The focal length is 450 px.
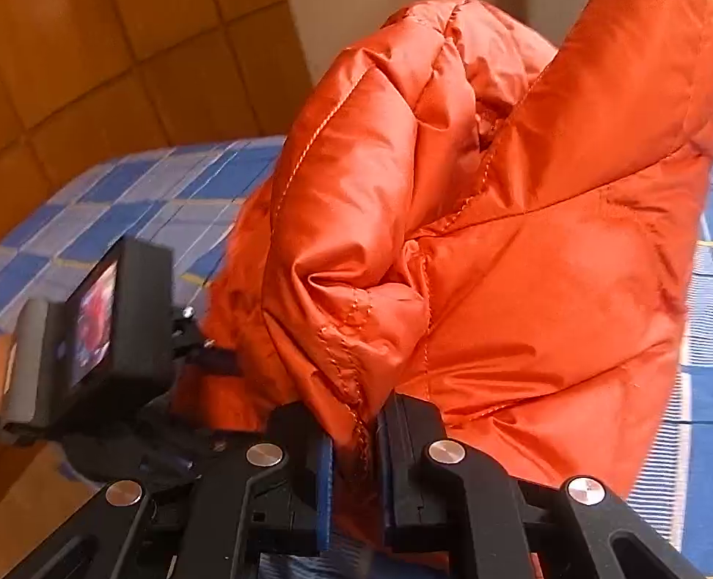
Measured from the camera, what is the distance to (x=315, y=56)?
5.497 feet

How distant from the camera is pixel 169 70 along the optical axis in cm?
115.7

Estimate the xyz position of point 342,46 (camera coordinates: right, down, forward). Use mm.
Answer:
(-51, -928, 1580)

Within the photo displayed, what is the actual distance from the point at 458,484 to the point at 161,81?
1374 mm

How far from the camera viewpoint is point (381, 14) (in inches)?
55.88

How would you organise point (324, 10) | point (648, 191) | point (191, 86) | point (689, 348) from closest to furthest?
point (648, 191)
point (689, 348)
point (191, 86)
point (324, 10)

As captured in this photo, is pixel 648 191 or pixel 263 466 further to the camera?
pixel 648 191

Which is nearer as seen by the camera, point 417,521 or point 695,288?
point 417,521

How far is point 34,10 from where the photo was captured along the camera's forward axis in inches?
29.19

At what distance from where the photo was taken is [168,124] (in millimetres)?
1206

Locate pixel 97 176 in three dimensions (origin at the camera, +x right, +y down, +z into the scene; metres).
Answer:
(-0.588, -0.247, 0.895)

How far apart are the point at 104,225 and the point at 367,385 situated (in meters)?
0.712

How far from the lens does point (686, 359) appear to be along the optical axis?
276mm

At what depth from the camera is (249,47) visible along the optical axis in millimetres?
1409

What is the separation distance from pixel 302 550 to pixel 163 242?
55.2 centimetres

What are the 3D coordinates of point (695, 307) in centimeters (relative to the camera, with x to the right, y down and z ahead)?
(28.3, 2.1, 30.6)

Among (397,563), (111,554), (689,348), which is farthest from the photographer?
(689,348)

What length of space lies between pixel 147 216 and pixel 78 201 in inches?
12.41

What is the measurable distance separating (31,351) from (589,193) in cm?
28.5

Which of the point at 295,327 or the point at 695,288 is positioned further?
the point at 695,288

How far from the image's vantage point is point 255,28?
141.2 centimetres

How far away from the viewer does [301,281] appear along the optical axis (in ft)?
0.336

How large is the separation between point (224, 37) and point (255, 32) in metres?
0.158
